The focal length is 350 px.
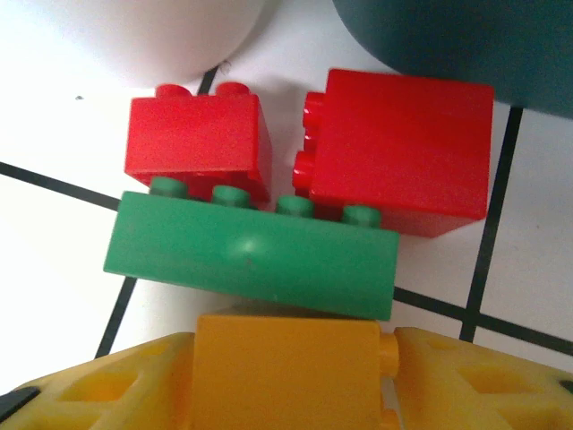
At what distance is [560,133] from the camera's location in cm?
10.9

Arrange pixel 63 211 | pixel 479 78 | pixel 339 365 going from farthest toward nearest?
pixel 63 211
pixel 479 78
pixel 339 365

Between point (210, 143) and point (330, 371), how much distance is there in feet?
0.18

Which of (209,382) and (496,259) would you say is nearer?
(209,382)

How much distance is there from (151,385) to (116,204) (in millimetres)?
67

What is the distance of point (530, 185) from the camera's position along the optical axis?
106mm

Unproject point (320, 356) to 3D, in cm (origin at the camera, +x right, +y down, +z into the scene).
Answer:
(0.7, 2.7, 7.0)

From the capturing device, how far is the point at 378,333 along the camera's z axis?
0.234 ft

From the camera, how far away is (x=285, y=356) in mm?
70

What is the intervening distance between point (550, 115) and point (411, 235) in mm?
60

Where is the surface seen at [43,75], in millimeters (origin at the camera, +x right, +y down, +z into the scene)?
(-86, -51, 124)

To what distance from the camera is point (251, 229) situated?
77mm

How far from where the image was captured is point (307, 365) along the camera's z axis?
2.75 inches

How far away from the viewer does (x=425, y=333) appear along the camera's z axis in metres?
0.08

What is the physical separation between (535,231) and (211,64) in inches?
4.41

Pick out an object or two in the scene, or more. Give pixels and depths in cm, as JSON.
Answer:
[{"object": "yellow-orange plastic brick", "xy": [286, 354], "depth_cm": 7.0}, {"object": "dark teal plastic tray", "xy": [466, 37], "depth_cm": 8.0}, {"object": "long green plastic brick", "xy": [251, 256], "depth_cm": 7.6}, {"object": "white plastic tray", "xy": [133, 28], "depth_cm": 8.4}]

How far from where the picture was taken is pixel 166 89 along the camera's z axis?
0.290 ft

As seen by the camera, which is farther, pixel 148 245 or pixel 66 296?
pixel 66 296
